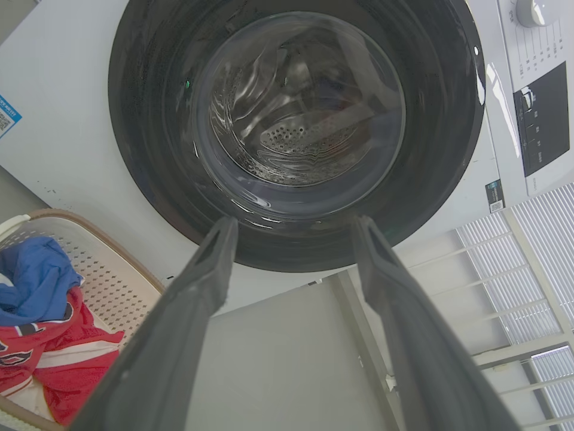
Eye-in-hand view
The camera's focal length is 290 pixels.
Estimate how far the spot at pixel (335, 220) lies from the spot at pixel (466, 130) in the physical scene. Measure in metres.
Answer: 0.237
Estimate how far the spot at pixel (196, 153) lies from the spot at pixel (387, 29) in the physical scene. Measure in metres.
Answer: 0.316
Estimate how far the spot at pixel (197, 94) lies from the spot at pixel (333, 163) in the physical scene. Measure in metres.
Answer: 0.242
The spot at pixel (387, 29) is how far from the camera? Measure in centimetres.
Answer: 33.9
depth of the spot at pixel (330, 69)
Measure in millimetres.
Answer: 412
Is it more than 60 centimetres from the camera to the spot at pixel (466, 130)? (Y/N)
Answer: N
